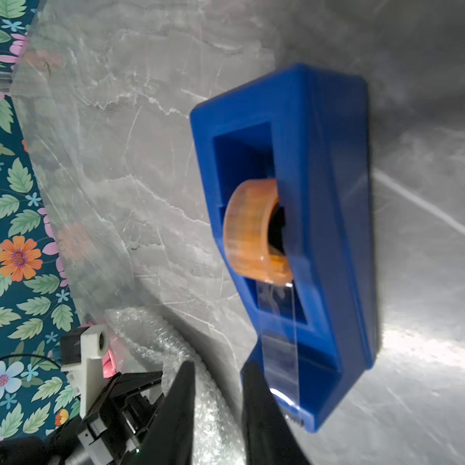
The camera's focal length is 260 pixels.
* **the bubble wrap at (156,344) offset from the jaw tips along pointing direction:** 17.2 centimetres
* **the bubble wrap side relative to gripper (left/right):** left
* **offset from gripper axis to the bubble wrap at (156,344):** left 5.9 centimetres, then down 18.2 centimetres
